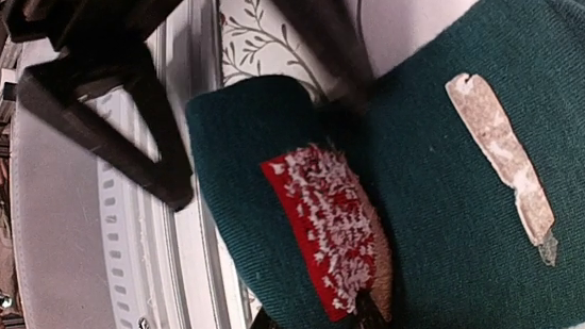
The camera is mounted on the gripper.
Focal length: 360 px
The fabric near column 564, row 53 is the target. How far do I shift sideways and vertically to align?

6.0 cm to the right, 7.1 cm up

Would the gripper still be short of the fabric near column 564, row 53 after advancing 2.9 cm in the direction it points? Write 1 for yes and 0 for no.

0

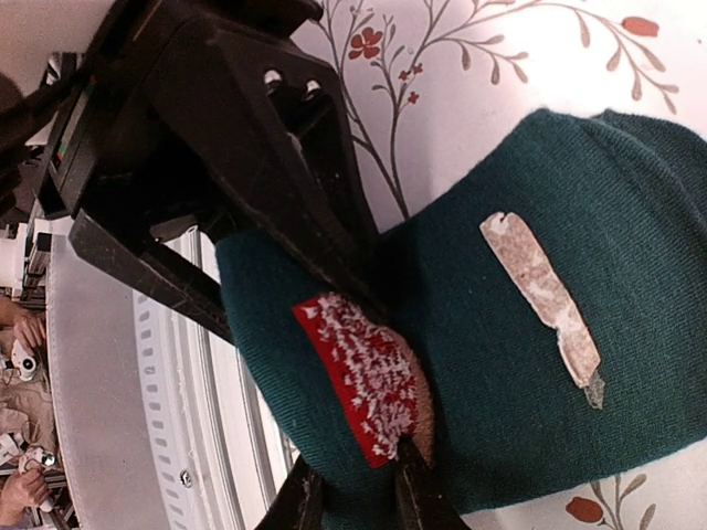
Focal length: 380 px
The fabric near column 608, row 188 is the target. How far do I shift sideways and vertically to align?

5.4 cm to the right, 7.2 cm up

